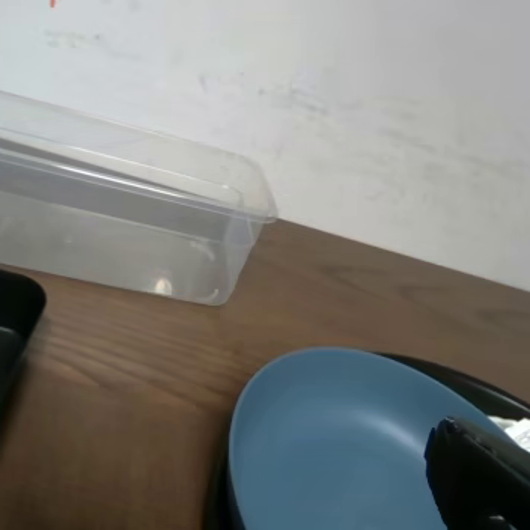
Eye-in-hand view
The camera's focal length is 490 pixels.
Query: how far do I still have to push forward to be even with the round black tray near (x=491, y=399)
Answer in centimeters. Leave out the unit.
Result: 24.1
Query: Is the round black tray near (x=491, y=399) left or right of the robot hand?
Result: right
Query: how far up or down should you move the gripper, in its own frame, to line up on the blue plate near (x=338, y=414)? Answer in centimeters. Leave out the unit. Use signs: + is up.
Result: -15.9
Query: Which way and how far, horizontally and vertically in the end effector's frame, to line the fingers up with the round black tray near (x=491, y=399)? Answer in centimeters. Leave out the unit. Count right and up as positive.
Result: 23.9, -19.7
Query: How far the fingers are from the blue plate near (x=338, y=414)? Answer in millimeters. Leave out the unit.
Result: 259
